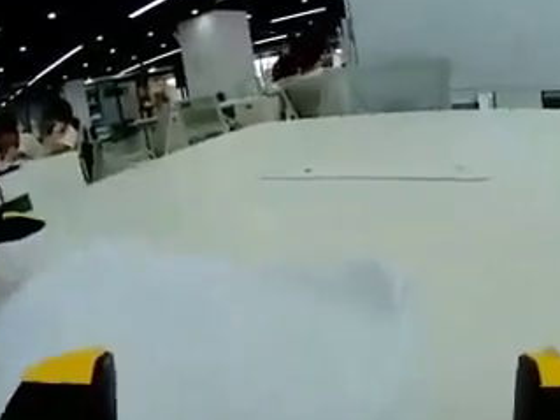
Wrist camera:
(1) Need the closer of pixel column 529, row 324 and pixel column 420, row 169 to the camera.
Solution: pixel column 529, row 324
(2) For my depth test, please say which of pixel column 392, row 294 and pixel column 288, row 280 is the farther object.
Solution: pixel column 288, row 280
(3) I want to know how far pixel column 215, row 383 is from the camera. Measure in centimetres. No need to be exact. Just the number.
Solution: 16
